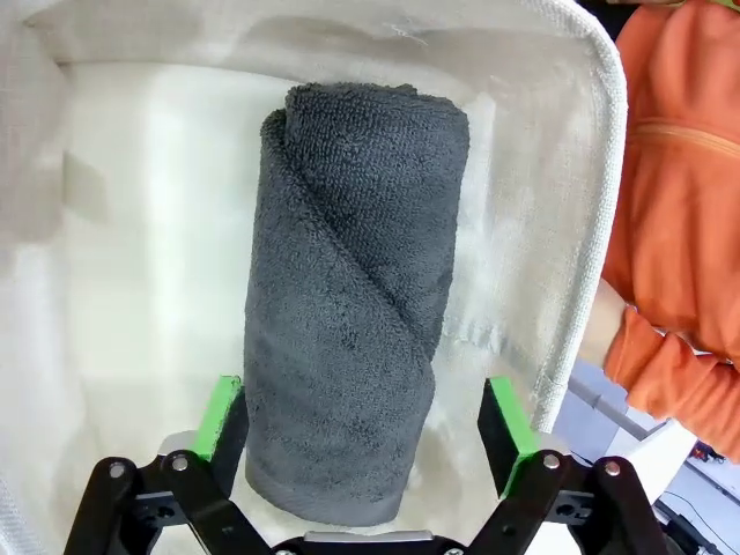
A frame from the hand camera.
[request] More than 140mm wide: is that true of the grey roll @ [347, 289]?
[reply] No.
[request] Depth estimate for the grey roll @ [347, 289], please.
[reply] The camera is 0.149m from the grey roll @ [347, 289].
